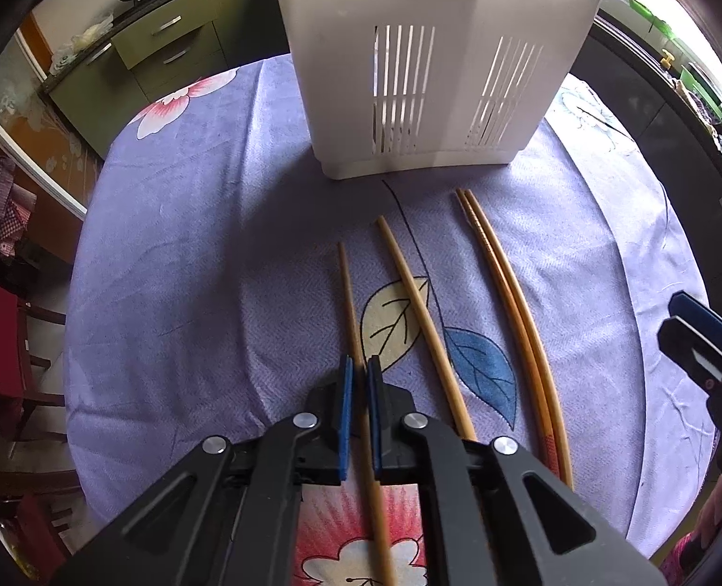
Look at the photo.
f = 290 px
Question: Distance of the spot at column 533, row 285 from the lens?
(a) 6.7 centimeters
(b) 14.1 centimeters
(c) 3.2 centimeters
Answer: b

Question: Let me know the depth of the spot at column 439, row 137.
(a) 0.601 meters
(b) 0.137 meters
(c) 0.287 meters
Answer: b

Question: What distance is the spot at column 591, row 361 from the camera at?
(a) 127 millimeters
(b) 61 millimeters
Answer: a

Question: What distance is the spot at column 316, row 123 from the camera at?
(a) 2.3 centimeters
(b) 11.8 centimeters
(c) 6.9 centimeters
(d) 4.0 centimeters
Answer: b

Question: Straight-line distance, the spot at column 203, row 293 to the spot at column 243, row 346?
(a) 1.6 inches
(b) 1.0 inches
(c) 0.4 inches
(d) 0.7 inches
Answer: a

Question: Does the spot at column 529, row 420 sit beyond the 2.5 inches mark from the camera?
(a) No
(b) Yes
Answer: b

